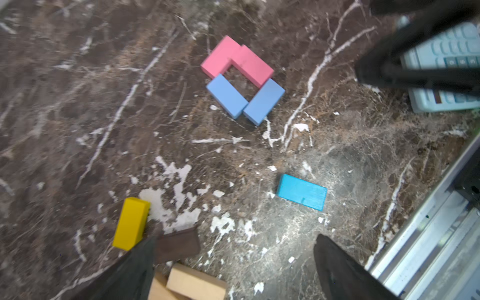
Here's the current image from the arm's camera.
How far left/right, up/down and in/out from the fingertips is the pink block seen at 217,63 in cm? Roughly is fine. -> left 3 cm; up 8 cm; forward 22 cm
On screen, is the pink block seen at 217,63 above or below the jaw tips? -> above
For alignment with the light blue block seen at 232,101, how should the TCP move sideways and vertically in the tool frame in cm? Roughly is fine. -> left 0 cm; up 4 cm
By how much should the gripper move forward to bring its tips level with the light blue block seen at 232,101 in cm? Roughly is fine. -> about 18 cm
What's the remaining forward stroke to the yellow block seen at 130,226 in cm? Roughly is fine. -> about 10 cm
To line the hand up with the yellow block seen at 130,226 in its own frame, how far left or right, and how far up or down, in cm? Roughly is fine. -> left 14 cm; down 10 cm
